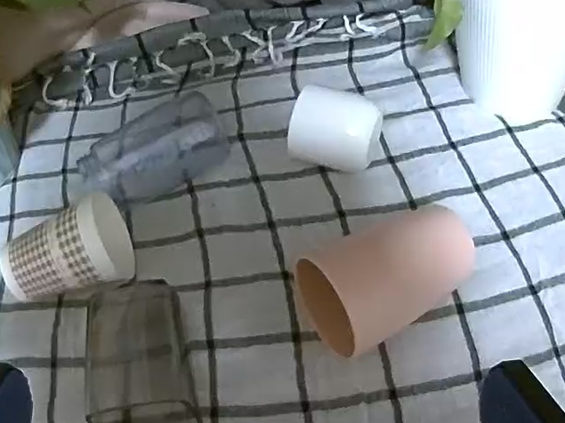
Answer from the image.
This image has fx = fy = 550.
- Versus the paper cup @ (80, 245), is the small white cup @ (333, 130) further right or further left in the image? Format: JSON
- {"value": "right"}
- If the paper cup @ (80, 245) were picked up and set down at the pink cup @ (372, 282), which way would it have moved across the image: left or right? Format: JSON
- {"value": "right"}
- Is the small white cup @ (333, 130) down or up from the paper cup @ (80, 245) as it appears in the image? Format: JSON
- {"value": "up"}
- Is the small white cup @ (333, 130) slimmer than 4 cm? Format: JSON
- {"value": false}
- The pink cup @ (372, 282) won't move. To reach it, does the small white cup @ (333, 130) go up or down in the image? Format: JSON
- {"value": "down"}
